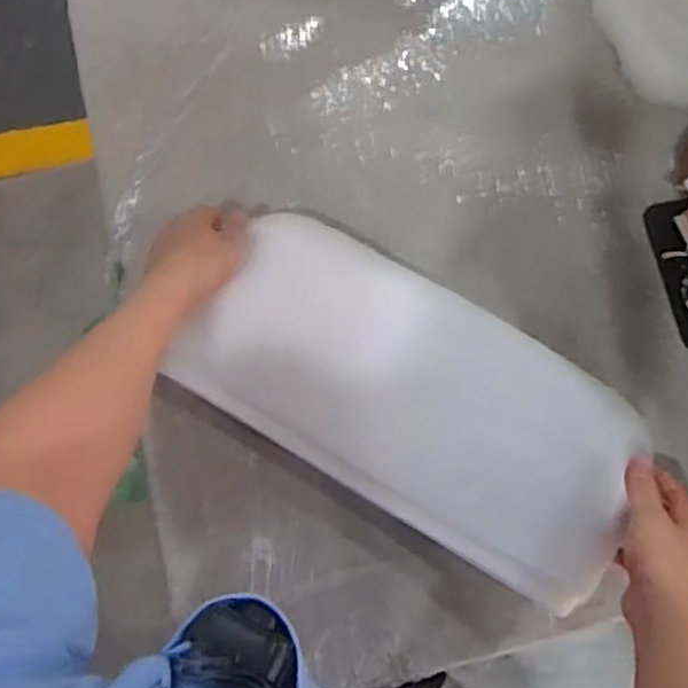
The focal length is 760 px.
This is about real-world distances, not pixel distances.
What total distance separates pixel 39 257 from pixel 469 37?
3.839ft

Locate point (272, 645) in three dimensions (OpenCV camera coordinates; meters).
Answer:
(-0.032, 0.133, 0.331)

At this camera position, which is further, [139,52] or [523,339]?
[139,52]

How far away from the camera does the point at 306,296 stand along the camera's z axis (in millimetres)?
749

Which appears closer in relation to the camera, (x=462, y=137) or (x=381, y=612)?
(x=381, y=612)

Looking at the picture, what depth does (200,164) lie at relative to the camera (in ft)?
2.76

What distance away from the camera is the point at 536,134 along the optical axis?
2.860 ft

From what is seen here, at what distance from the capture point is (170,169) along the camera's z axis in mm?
837

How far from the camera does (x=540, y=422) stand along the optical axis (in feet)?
2.30

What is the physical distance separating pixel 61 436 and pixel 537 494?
423 millimetres

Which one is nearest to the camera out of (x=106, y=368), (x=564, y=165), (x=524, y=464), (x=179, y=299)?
(x=106, y=368)

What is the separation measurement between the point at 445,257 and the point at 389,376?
164 millimetres

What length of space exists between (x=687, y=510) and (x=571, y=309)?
25.2 cm

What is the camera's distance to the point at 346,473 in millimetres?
720

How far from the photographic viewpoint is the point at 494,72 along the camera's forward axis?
2.939 ft

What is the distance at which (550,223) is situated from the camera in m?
0.84

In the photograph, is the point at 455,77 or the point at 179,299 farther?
the point at 455,77

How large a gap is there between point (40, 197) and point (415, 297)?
130.3 cm

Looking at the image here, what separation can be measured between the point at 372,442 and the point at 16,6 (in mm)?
1696

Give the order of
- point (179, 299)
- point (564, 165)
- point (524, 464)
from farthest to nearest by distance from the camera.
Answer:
point (564, 165), point (524, 464), point (179, 299)

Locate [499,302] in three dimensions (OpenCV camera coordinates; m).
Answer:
(0.168, -0.045, 0.815)

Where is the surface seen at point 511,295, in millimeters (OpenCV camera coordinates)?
(182, -53, 818)

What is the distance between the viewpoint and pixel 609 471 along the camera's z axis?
686mm
